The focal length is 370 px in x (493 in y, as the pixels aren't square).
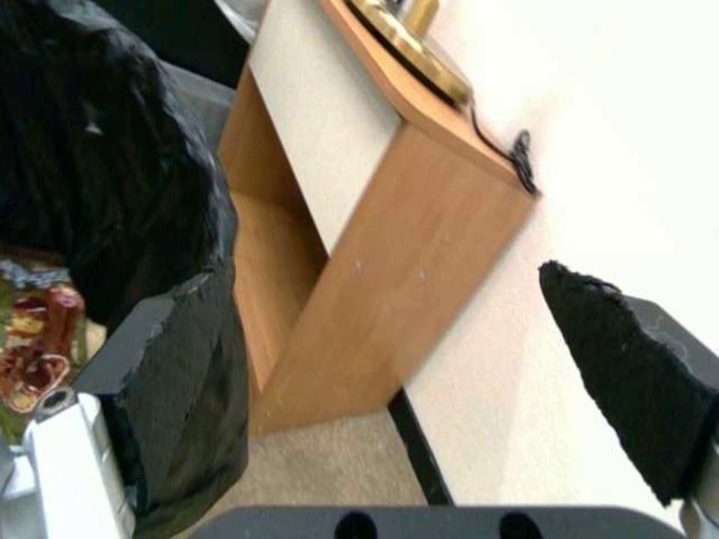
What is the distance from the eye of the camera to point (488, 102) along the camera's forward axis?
599mm

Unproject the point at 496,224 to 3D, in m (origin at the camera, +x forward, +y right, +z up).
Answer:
(0.516, 0.192, 0.050)

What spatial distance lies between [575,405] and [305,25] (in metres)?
0.529

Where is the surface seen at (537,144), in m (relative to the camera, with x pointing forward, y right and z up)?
(0.533, 0.260, 0.140)

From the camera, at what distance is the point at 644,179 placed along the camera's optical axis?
1.420 ft

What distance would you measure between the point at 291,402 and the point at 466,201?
32.8 cm

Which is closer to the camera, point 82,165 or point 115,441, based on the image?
point 115,441

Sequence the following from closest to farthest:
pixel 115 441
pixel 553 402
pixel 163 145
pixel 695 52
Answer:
pixel 115 441 < pixel 163 145 < pixel 695 52 < pixel 553 402

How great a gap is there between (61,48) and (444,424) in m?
0.617

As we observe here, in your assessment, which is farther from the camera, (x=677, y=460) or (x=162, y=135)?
(x=162, y=135)

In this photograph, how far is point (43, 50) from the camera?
239mm

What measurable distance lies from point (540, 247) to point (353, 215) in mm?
295

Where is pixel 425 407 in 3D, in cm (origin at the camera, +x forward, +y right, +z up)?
(67.8, 12.1, -18.9)

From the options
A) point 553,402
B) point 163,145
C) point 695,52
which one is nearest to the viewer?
point 163,145

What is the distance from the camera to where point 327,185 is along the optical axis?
1.419ft

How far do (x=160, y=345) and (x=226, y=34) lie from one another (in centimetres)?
73.1

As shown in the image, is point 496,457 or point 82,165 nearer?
point 82,165

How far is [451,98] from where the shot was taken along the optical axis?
511 mm

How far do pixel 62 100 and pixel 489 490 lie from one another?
0.625 m

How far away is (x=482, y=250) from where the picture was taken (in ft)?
1.777

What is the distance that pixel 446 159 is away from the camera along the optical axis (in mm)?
399

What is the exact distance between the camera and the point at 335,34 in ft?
1.461

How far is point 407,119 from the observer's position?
1.131 ft
